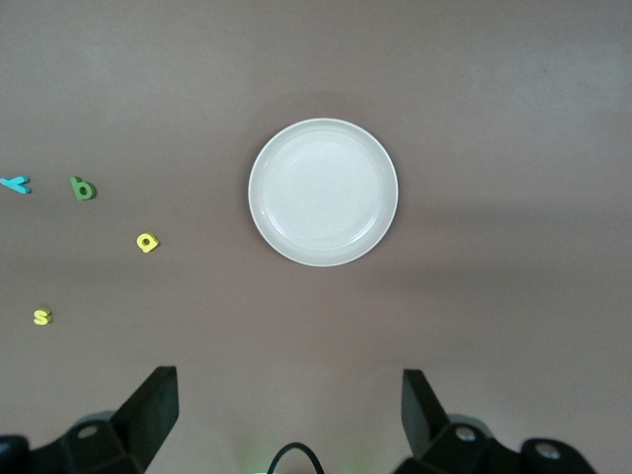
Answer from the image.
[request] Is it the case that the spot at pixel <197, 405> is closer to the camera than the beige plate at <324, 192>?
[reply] Nope
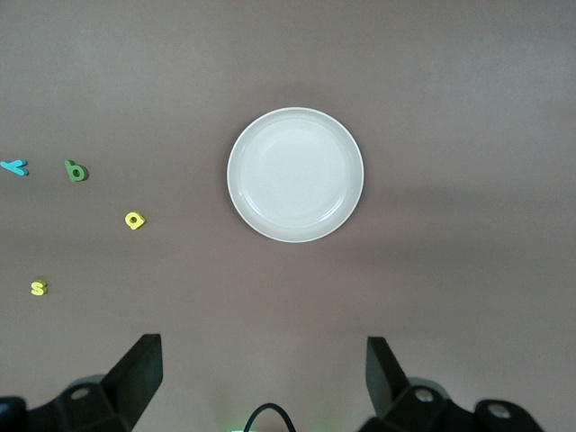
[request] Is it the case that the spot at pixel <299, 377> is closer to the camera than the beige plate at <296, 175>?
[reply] Nope
